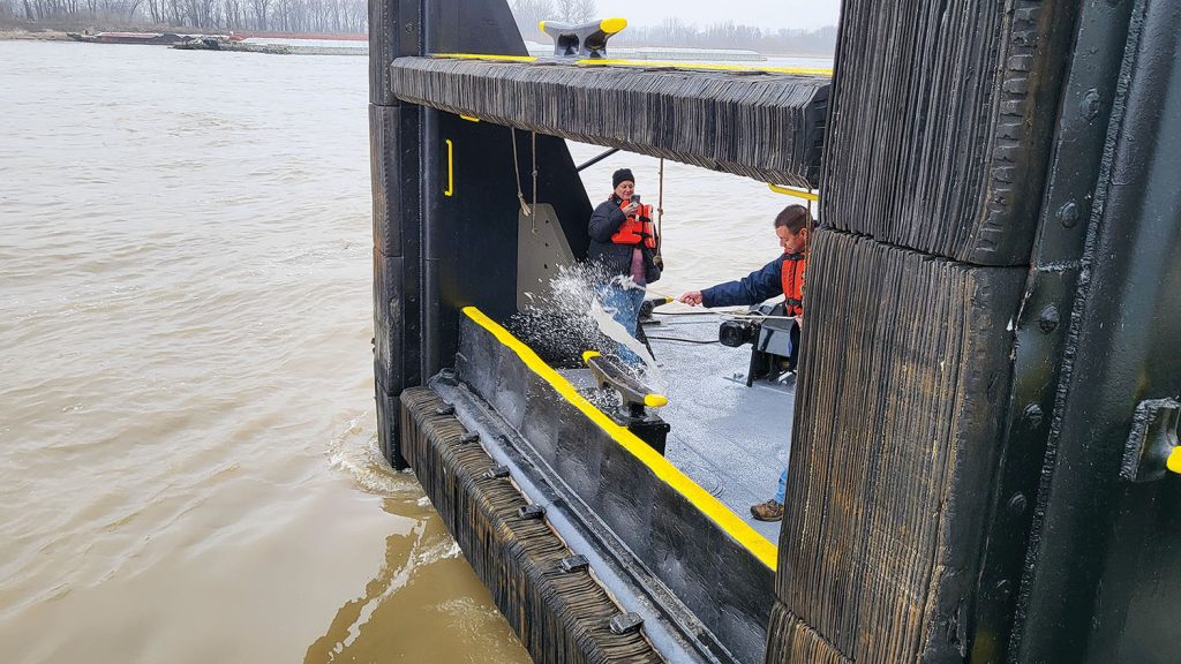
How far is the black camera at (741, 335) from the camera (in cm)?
496.1
